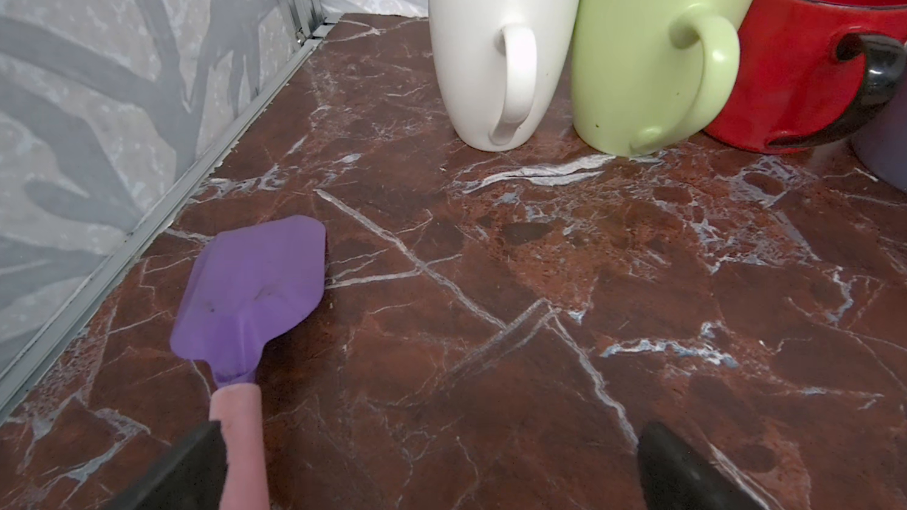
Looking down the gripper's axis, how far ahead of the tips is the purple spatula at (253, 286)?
~9.0 centimeters

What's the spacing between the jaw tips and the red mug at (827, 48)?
~24.9 centimeters

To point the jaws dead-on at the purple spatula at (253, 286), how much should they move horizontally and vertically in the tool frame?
8.0 centimeters left, 2.2 centimeters down

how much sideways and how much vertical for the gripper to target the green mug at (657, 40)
10.6 centimeters right, 7.0 centimeters up

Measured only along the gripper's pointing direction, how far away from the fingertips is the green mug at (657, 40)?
~14.3 centimeters

